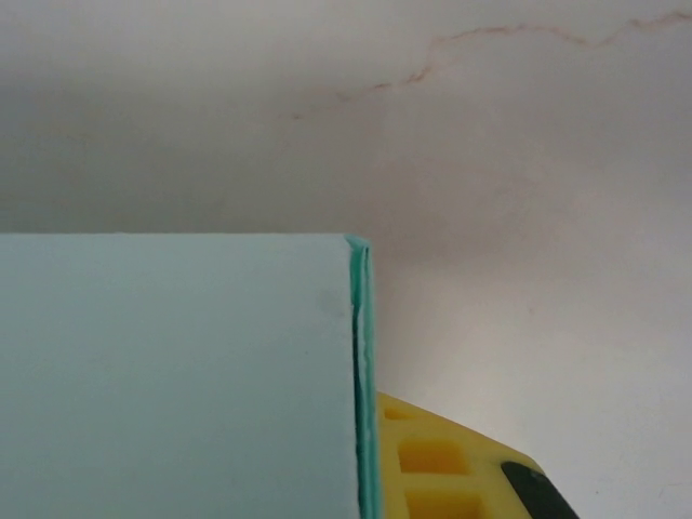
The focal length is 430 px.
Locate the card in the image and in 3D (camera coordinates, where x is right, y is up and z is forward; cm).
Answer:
(174,378), at (-2.2, -1.5, 5.4)

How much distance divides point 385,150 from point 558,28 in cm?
4.9

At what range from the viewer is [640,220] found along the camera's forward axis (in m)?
0.12

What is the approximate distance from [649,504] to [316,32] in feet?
0.65

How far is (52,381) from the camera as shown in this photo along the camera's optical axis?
2.11 inches

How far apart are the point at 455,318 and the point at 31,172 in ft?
0.39

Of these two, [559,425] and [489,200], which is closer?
[489,200]

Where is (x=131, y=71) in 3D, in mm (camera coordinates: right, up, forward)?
(-50, 44, 98)

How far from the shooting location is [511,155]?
4.29 inches

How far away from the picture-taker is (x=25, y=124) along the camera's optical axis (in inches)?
3.99

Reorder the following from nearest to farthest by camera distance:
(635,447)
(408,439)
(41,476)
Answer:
(41,476) → (408,439) → (635,447)

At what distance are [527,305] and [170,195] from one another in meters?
0.10

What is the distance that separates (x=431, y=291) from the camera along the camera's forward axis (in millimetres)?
123

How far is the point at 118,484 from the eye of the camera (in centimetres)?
5.0

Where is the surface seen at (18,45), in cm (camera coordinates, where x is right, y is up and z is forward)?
(-7.3, 4.8, 9.5)

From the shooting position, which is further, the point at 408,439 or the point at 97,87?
the point at 97,87

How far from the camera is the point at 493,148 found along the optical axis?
10.8 centimetres

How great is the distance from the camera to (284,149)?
106 millimetres
